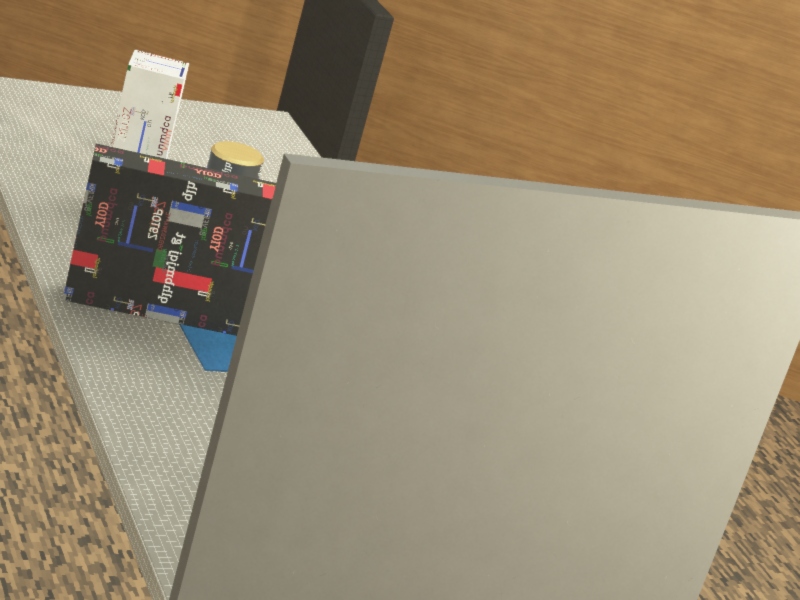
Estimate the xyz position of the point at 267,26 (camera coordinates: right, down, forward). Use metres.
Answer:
(-0.344, -0.710, 4.964)

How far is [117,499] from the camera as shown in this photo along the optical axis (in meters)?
1.99

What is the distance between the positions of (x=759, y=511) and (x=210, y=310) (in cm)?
233.8

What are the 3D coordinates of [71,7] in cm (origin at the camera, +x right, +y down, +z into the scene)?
(-87.2, -77.6, 507.1)

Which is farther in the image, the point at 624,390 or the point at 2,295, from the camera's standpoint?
the point at 2,295

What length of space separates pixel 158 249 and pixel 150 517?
455mm

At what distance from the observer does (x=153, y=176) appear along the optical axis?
7.428 ft

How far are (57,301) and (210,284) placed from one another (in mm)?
187

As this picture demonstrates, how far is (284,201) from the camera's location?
1.60 m

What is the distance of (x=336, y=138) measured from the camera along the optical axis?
4294 mm

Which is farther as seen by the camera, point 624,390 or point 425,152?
point 425,152

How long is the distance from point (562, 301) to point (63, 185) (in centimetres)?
109.1

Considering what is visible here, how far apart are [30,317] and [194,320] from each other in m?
2.02

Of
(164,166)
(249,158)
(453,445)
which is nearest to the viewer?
(453,445)

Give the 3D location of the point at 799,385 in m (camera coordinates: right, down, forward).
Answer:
(1.040, 0.223, 4.978)

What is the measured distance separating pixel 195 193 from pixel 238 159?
1.057 feet

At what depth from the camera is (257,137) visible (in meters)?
3.01

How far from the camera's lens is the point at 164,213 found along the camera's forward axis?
2.29 m

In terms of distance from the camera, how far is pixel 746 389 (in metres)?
1.89

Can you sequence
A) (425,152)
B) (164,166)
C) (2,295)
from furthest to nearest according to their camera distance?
(425,152), (2,295), (164,166)

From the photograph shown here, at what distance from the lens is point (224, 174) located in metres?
2.32

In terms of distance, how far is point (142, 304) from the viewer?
233.5cm

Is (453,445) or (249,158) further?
(249,158)
